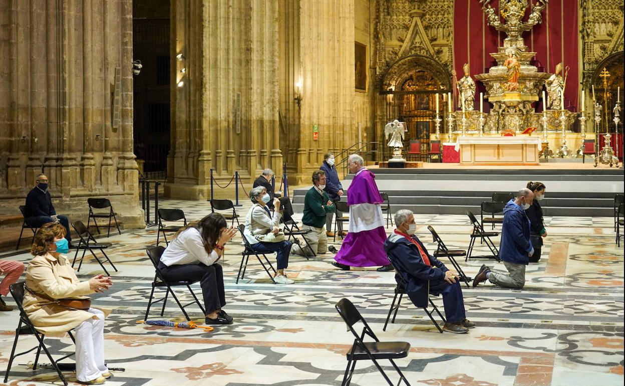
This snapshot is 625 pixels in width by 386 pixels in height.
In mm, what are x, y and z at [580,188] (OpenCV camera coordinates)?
(6372, -101, 20453)

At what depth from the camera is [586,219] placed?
18.1m

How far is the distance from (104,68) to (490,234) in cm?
873

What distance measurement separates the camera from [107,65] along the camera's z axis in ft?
55.9

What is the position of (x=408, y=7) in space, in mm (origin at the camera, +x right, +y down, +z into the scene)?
(3952, -7606, 35219)

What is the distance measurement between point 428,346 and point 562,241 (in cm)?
779

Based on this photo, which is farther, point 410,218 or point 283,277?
point 283,277

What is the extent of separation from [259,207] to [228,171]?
45.8 ft

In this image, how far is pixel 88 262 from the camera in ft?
41.0

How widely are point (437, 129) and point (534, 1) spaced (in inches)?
290

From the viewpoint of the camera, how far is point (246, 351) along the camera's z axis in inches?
285

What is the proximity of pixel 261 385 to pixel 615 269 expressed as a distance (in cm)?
669

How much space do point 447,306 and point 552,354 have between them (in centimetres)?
122

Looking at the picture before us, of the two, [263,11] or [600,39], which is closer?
[263,11]

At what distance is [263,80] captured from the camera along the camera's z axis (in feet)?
82.9

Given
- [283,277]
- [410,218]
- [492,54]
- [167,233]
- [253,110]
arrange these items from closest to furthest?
[410,218]
[283,277]
[167,233]
[253,110]
[492,54]

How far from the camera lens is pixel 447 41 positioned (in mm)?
34812

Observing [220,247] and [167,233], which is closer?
[220,247]

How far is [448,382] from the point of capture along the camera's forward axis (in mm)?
6234

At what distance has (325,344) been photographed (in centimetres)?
747

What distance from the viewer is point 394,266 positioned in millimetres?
8070

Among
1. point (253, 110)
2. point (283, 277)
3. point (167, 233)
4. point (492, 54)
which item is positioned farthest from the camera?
point (492, 54)

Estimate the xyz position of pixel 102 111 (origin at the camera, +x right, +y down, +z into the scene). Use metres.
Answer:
(-4.15, -1.62, 17.02)
